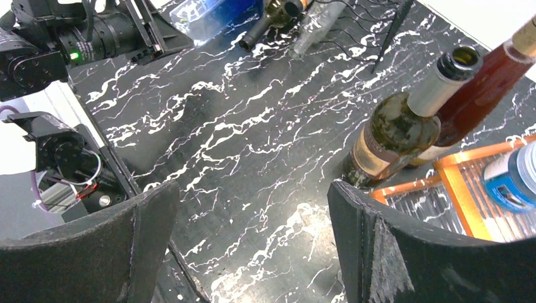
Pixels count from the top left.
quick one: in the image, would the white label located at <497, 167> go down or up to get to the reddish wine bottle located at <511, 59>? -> Up
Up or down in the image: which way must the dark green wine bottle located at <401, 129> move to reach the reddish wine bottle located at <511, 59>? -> Up
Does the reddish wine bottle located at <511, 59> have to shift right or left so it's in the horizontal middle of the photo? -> Left
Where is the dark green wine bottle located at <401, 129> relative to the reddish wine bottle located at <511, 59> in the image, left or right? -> Left
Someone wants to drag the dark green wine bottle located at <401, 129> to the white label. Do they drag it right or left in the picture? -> Right
